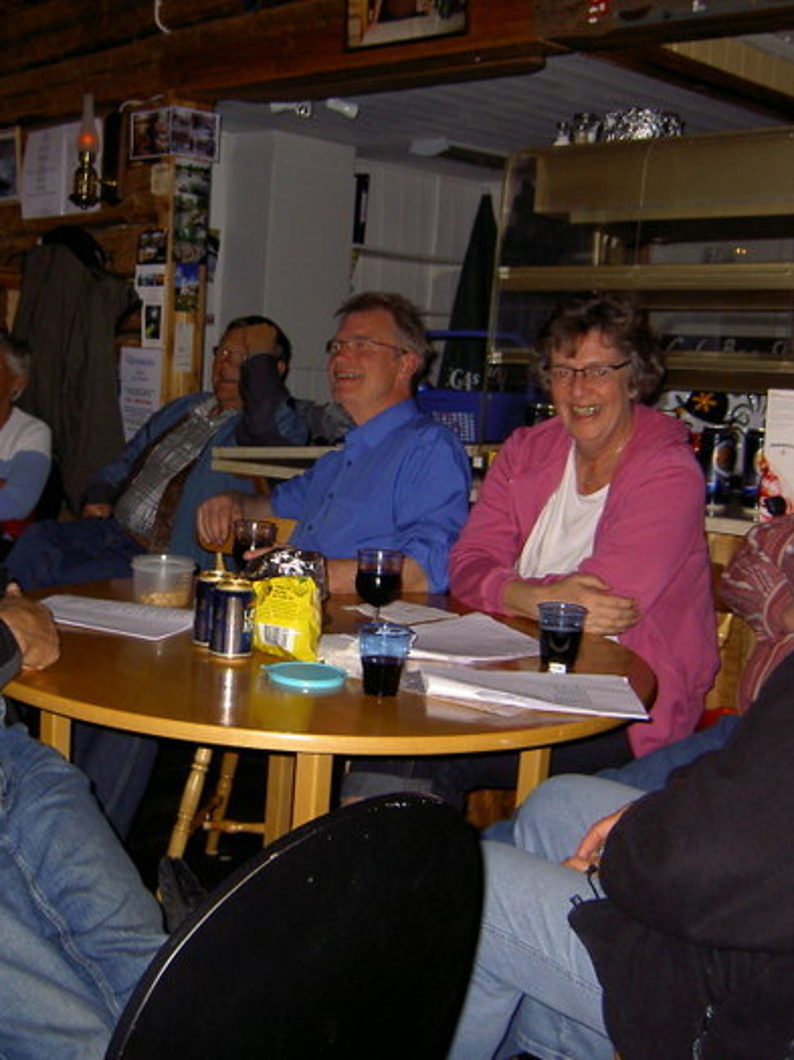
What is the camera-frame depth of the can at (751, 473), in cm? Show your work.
Edges: (754, 428), (747, 508)
Physical size across the line of sight ≈ 17.7 cm
Size in pixels = √((754 − 747)² + (508 − 428)²) = 80 px
Focal length ≈ 1390 px
Depth = focal length × physical size / size in pixels = 1390 × 17.7 / 80 = 307.5 cm
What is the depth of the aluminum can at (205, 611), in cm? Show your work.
Edges: (214, 567), (195, 642)
Physical size across the line of sight ≈ 13.0 cm
Size in pixels = √((214 − 195)² + (642 − 567)²) = 77 px
Depth = focal length × physical size / size in pixels = 1390 × 13.0 / 77 = 234.7 cm
